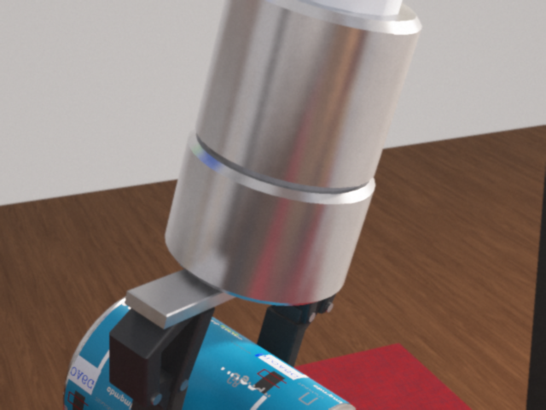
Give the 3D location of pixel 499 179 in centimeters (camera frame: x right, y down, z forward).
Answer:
(97.4, -10.8, 419.3)

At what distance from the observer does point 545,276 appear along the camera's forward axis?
4.468ft

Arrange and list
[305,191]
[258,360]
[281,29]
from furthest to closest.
[258,360], [305,191], [281,29]

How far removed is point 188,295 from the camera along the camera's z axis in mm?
347

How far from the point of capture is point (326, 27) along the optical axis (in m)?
0.313

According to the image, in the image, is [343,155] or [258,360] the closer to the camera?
[343,155]

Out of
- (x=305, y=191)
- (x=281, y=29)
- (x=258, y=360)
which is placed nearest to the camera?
(x=281, y=29)

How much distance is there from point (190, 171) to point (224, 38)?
0.050 m

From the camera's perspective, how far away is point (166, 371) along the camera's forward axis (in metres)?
0.360

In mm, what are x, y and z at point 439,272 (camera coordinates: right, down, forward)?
(569, 228, 3327)

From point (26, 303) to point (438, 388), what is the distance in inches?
92.01

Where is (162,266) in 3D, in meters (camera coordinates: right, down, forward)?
(-0.388, 0.214, 3.425)

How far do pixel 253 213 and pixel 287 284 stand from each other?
31mm

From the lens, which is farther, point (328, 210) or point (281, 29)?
point (328, 210)

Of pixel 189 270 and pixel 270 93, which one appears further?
pixel 189 270

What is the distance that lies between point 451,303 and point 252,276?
282.9cm

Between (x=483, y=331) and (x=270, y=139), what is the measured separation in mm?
2699

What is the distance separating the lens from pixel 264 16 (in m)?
0.319

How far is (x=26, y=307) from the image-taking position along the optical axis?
3.147 metres

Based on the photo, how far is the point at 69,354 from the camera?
2.853m

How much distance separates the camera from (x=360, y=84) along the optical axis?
0.324 meters

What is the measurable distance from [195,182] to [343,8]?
0.081 m

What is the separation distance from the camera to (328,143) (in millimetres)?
331
